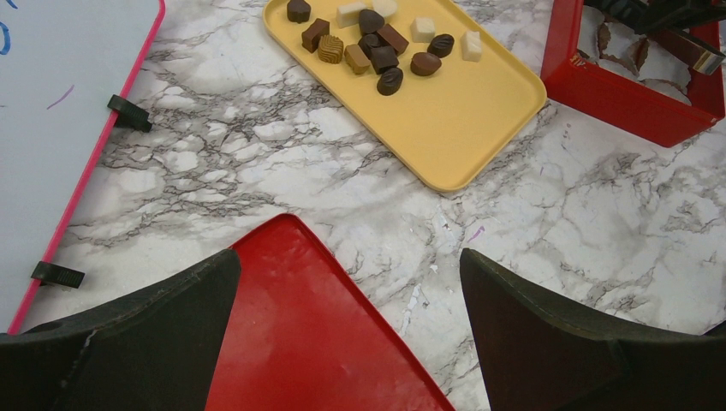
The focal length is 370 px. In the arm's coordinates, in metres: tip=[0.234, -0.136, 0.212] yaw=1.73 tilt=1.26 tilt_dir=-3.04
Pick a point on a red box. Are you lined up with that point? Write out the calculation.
Red box: at (586, 87)
Where the gripper would land if lowered vertically: (317, 314)
Error right in the image ~ 0.305 m
Error up in the image ~ 0.259 m
Image right, in the arm's axes = (cos(yaw), sin(yaw)) = (cos(1.73), sin(1.73)) = (-0.159, 0.987)
Image up, in the arm's axes = (-sin(yaw), cos(yaw)) = (-0.987, -0.159)
Move = error right * image right + error up * image up = 0.305 * (-0.159, 0.987) + 0.259 * (-0.987, -0.159) = (-0.304, 0.260) m
Target = tip + move = (0.234, -0.136) + (-0.304, 0.260) = (-0.070, 0.124) m
Distance to move = sqrt((-0.304)**2 + 0.260**2) = 0.400 m
Lined up (within 0.02 m)? 0.400 >= 0.02, so no
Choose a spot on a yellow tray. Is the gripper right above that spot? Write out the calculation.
Yellow tray: at (457, 111)
Where the gripper would land if lowered vertically: (317, 314)
Error right in the image ~ 0.153 m
Error up in the image ~ 0.230 m
Image right, in the arm's axes = (cos(yaw), sin(yaw)) = (cos(1.73), sin(1.73)) = (-0.159, 0.987)
Image up, in the arm's axes = (-sin(yaw), cos(yaw)) = (-0.987, -0.159)
Move = error right * image right + error up * image up = 0.153 * (-0.159, 0.987) + 0.230 * (-0.987, -0.159) = (-0.251, 0.114) m
Target = tip + move = (0.234, -0.136) + (-0.251, 0.114) = (-0.017, -0.022) m
Distance to move = sqrt((-0.251)**2 + 0.114**2) = 0.276 m
Lined up (within 0.02 m)? 0.276 >= 0.02, so no
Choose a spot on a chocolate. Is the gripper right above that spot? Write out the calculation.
Chocolate: at (391, 79)
Where the gripper would land if lowered vertically: (317, 314)
Error right in the image ~ 0.071 m
Error up in the image ~ 0.251 m
Image right, in the arm's axes = (cos(yaw), sin(yaw)) = (cos(1.73), sin(1.73)) = (-0.159, 0.987)
Image up, in the arm's axes = (-sin(yaw), cos(yaw)) = (-0.987, -0.159)
Move = error right * image right + error up * image up = 0.071 * (-0.159, 0.987) + 0.251 * (-0.987, -0.159) = (-0.259, 0.030) m
Target = tip + move = (0.234, -0.136) + (-0.259, 0.030) = (-0.025, -0.106) m
Distance to move = sqrt((-0.259)**2 + 0.030**2) = 0.261 m
Lined up (within 0.02 m)? 0.261 >= 0.02, so no
